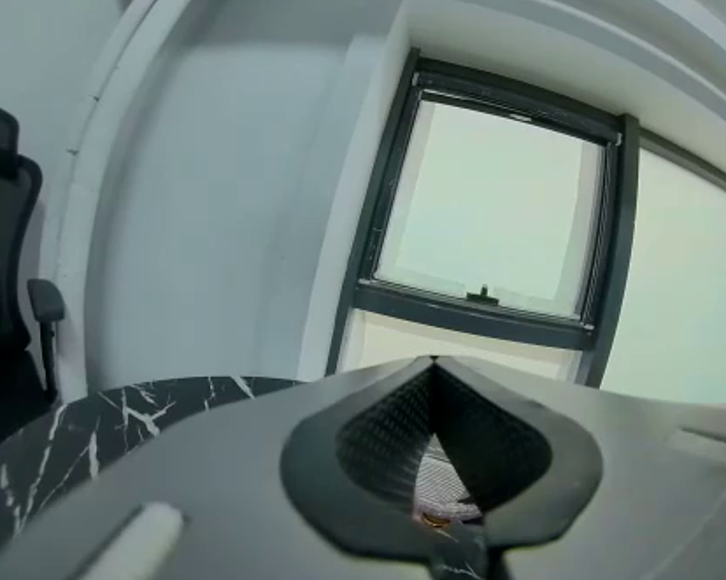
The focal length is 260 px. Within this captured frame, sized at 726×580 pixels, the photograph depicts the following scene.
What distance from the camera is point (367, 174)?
76.6 centimetres

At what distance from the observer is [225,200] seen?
25.96 inches

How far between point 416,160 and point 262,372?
81.8cm

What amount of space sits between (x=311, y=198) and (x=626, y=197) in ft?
3.48

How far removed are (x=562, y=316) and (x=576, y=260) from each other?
226 mm

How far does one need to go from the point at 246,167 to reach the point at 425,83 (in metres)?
0.66

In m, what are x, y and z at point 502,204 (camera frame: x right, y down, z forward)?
(0.494, -0.299, 0.819)

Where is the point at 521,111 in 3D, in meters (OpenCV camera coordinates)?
(0.543, -0.625, 0.676)

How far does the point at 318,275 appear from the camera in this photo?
0.62 meters

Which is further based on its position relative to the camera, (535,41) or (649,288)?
(649,288)

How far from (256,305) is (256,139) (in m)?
0.42

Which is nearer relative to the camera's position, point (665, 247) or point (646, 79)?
point (646, 79)

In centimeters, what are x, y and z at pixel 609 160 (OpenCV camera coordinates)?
(91.3, -45.5, 63.1)

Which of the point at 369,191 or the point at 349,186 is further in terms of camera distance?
the point at 369,191

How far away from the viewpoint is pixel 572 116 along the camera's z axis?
621mm

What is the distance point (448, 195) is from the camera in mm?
857

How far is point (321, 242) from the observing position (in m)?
0.59

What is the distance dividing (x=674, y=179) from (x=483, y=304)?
1.08m

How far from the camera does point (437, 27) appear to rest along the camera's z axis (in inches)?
21.81

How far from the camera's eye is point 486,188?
0.82 m

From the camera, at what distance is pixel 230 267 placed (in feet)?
2.21
